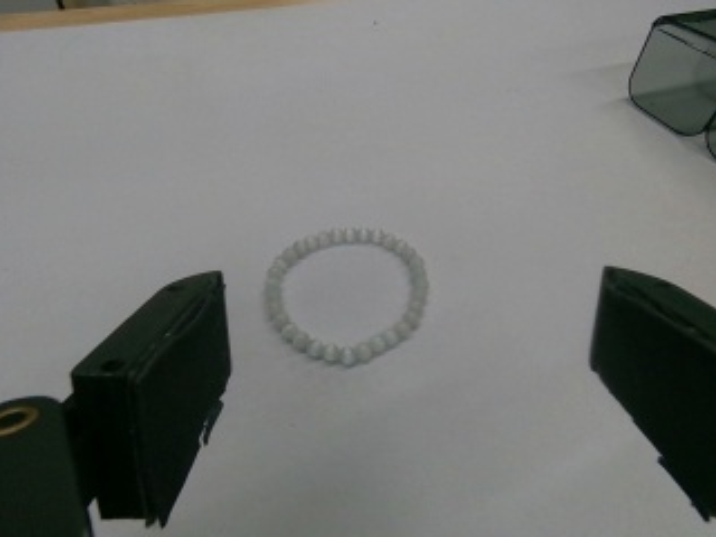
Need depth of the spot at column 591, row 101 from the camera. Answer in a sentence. In camera coordinates, the spot at column 591, row 101 has a depth of 31 cm.
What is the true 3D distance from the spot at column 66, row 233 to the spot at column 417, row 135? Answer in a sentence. The direct distance between the spot at column 66, row 233 and the spot at column 417, row 135 works out to 18 cm.
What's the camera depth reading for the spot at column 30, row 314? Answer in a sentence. The range from the camera to the spot at column 30, row 314 is 17 cm.
